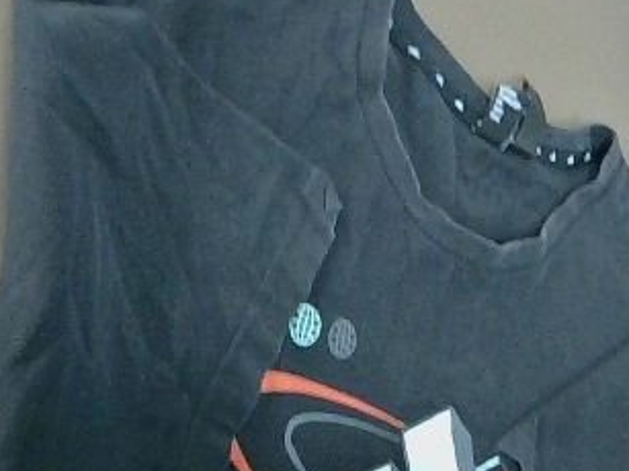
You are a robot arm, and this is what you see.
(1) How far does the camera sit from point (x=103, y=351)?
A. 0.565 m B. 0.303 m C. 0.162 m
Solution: B
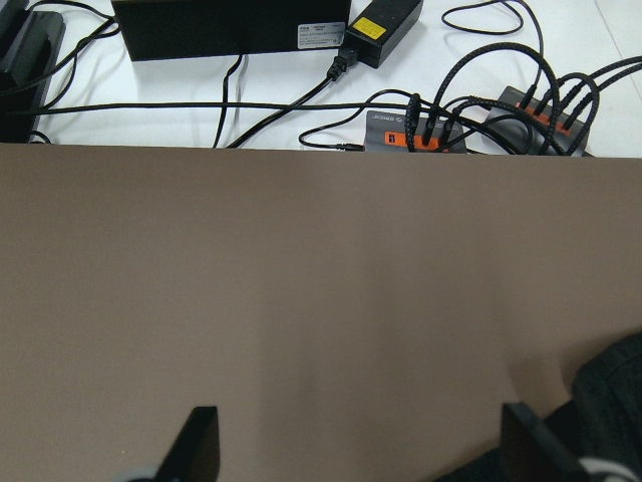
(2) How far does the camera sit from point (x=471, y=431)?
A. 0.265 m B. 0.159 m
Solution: A
